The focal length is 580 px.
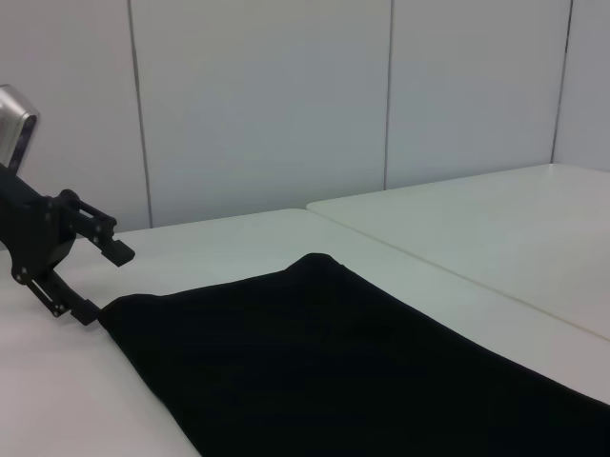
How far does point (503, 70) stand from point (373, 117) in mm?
278

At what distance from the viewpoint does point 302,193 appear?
0.920 meters

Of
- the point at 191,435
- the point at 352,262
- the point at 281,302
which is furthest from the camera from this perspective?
the point at 352,262

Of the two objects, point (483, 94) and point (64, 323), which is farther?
point (483, 94)

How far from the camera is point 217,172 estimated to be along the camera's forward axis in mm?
847

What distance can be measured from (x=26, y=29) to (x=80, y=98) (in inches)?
3.86

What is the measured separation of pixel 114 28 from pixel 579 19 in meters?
0.813

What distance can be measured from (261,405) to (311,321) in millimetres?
121

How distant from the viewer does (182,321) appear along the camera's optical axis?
1.564ft

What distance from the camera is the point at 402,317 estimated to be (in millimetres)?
489

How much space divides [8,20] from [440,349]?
2.029 ft

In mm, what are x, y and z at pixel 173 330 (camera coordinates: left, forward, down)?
(109, 460, 81)

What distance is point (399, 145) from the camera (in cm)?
98.2

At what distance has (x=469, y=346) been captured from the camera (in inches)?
17.53

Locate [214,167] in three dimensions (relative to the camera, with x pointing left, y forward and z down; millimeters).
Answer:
(140, 843, -91)

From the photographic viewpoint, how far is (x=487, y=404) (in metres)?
0.372

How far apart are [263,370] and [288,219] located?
407 mm

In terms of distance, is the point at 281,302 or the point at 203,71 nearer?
the point at 281,302

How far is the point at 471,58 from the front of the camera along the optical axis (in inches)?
39.33

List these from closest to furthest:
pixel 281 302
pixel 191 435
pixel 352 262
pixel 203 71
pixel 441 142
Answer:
pixel 191 435 → pixel 281 302 → pixel 352 262 → pixel 203 71 → pixel 441 142

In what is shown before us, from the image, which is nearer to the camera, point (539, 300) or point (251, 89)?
point (539, 300)

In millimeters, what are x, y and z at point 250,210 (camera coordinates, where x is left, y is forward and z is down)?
(93, 885, -28)

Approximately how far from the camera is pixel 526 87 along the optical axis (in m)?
1.072
